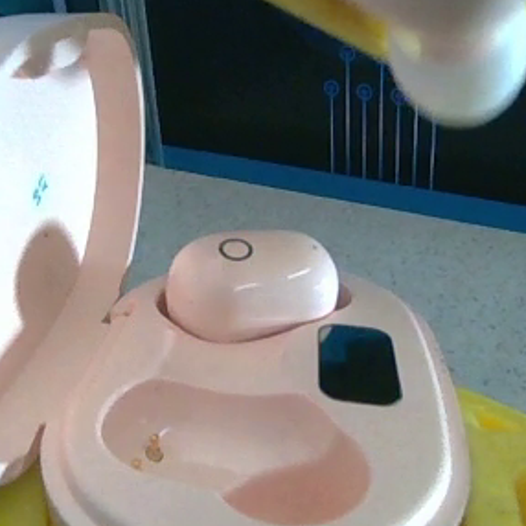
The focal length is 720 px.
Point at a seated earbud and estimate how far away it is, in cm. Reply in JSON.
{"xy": [249, 278], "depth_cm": 8.1}
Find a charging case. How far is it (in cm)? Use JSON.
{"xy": [267, 464], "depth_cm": 6.4}
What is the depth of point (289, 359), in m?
0.074
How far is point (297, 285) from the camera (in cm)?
8.2
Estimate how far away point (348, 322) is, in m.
0.082
